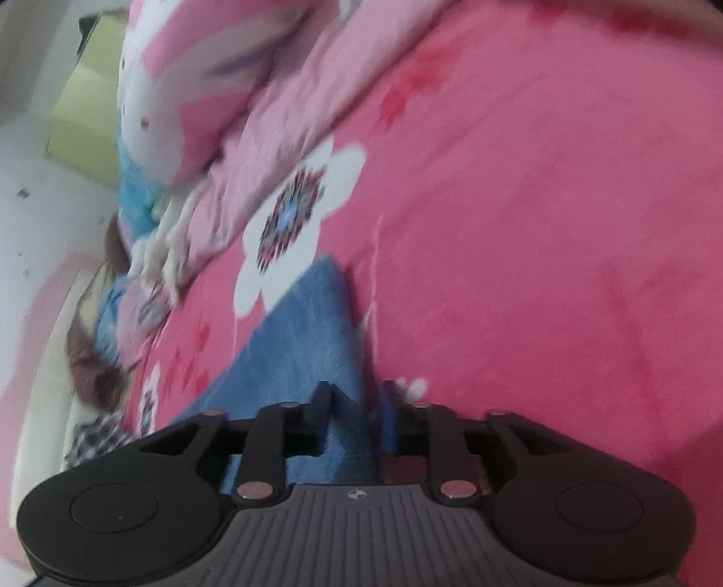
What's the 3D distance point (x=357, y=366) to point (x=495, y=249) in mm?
about 89 mm
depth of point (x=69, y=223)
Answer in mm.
about 1473 mm
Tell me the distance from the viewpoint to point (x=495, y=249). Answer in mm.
about 153 mm
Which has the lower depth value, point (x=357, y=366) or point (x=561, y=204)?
point (x=561, y=204)
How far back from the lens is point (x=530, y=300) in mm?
about 129 mm
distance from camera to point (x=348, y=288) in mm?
about 215 mm
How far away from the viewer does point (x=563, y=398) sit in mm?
about 102 mm
